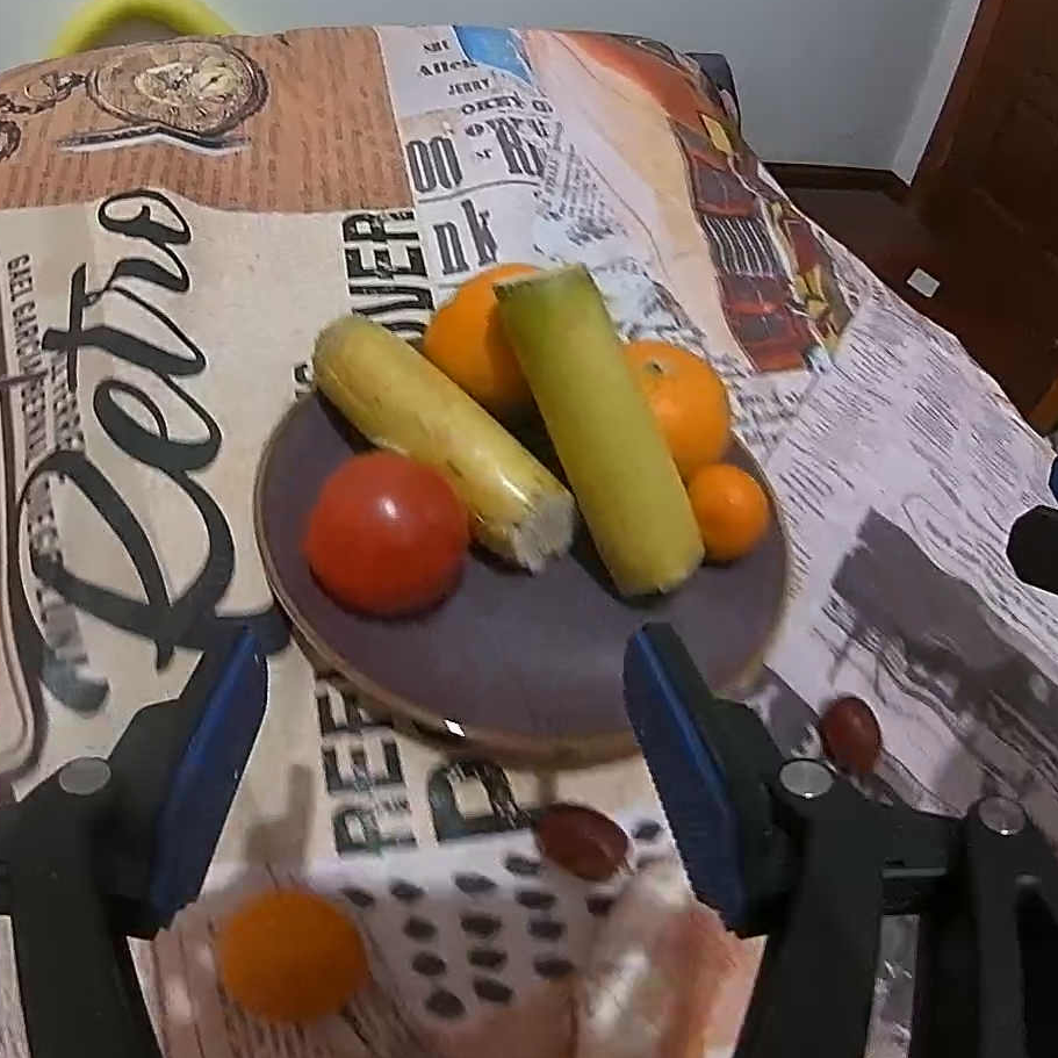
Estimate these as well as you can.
After turning the image a quarter turn counterclockwise, would the orange located at (689, 400) sit below or above the red tomato located at (386, 530)? Format: JSON
=> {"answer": "above"}
From the camera's view, which side of the red tomato located at (386, 530) should you push, left or right, to slide it away from the orange located at (689, 400)? Format: JSON
=> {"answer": "right"}
